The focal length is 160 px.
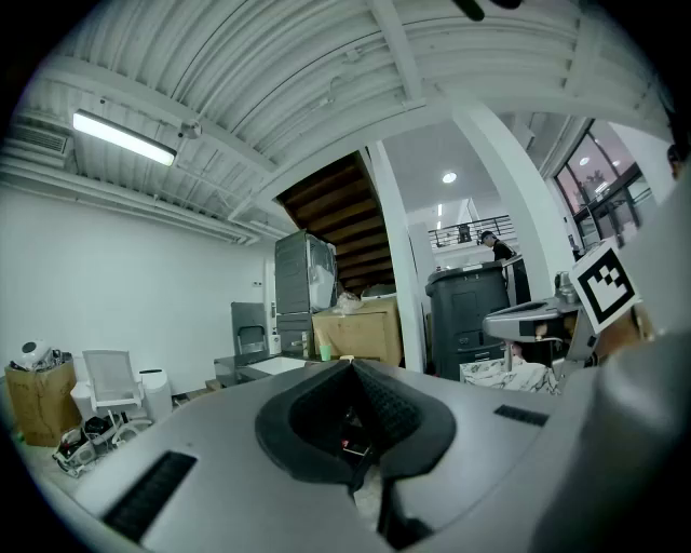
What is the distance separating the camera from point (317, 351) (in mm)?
1072

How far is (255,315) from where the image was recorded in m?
2.634

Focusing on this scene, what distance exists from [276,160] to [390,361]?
2.276 meters

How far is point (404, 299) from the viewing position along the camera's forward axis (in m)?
1.039

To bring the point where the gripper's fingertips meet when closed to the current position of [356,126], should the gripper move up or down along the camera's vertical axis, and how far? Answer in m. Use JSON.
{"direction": "up", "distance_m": 1.390}

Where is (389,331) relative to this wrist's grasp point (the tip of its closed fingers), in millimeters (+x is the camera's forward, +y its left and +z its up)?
(801, -236, -253)

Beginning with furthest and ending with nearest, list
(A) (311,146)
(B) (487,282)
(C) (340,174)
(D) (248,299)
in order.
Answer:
(D) (248,299) > (C) (340,174) > (A) (311,146) > (B) (487,282)

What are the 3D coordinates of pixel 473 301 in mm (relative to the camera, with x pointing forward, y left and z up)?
(916, -830, -154)

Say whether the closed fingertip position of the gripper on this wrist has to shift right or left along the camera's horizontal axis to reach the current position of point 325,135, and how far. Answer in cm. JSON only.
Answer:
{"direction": "left", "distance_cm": 21.9}

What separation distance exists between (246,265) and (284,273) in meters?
1.729

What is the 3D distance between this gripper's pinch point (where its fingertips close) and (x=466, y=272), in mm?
1119

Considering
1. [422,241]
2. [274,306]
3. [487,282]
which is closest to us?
[487,282]

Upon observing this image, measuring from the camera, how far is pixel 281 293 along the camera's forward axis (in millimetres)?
1641

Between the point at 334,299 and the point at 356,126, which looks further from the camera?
the point at 334,299

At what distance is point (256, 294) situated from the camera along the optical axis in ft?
9.548

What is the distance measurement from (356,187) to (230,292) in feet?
8.446

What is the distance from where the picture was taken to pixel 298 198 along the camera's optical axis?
2031mm

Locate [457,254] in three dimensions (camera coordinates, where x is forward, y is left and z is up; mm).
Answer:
(4714, -3575, 786)

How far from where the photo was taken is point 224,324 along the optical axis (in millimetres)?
2232

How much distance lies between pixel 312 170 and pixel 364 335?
1.720 m

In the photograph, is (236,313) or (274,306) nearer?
(236,313)

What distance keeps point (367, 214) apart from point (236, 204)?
6.566 ft

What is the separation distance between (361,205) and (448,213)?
5783 millimetres

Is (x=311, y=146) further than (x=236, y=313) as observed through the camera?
No

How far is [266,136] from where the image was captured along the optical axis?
1267 millimetres

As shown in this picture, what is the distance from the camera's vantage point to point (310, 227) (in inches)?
93.58

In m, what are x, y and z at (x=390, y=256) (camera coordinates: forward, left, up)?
(2.502, -0.674, 0.344)
